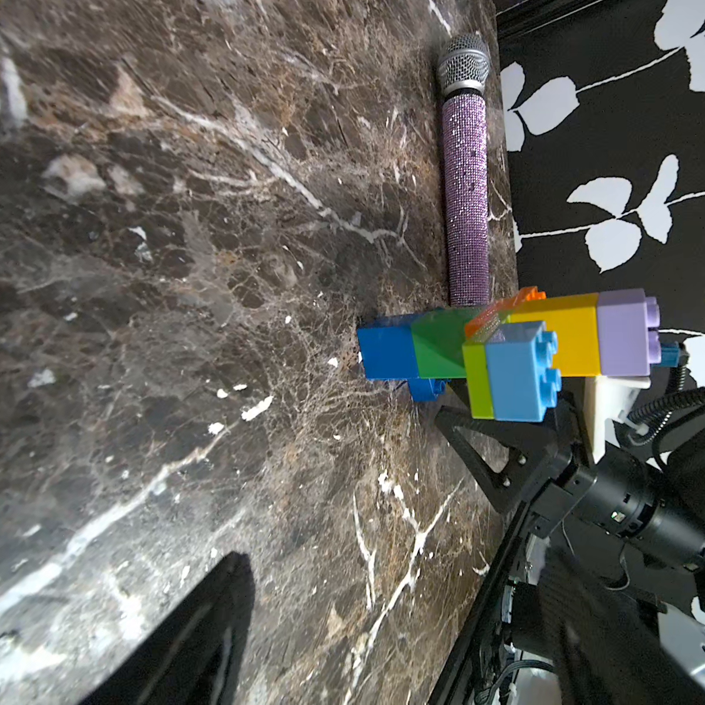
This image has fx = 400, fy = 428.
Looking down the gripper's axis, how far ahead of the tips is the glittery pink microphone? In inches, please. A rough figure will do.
Looks like 13 inches.

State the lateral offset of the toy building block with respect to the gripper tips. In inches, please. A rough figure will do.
I'd say 2 inches to the right.

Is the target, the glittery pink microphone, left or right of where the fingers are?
For the glittery pink microphone, it's right.

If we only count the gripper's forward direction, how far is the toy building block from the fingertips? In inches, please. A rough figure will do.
About 3 inches along the axis.

